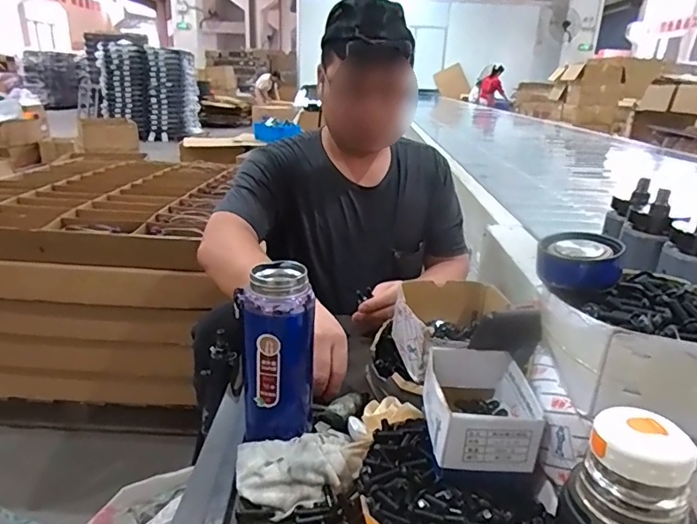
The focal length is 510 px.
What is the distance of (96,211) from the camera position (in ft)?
4.868

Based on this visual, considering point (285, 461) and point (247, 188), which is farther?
point (247, 188)

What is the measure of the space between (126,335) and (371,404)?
3.474 ft

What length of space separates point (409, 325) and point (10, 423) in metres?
1.443

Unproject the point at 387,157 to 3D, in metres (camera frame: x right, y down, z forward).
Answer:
(0.085, -0.226, 1.089)

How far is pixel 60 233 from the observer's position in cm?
132.1

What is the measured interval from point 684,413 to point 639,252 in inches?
13.14

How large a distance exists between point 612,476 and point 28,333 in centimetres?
154.4

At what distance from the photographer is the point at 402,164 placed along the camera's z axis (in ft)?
3.633

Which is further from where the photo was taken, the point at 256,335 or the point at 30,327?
the point at 30,327

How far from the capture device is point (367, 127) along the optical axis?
989 millimetres

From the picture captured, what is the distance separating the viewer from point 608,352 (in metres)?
0.378

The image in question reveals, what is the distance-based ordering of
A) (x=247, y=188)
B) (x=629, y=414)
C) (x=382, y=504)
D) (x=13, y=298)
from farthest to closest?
(x=13, y=298), (x=247, y=188), (x=382, y=504), (x=629, y=414)

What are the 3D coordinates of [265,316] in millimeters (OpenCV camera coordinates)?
(-87, 57, 533)

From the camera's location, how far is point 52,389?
1.473m

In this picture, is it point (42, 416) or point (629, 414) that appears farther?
point (42, 416)

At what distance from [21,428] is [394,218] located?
51.32 inches

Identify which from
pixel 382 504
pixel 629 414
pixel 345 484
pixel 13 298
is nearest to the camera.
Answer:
pixel 629 414

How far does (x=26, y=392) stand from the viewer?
146.9 centimetres

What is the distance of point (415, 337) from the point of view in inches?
24.70

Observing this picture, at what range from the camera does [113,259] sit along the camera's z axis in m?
1.352

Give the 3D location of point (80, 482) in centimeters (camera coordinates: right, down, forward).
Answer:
(-77.5, 63.9, 146.2)

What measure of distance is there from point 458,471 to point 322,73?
31.61 inches
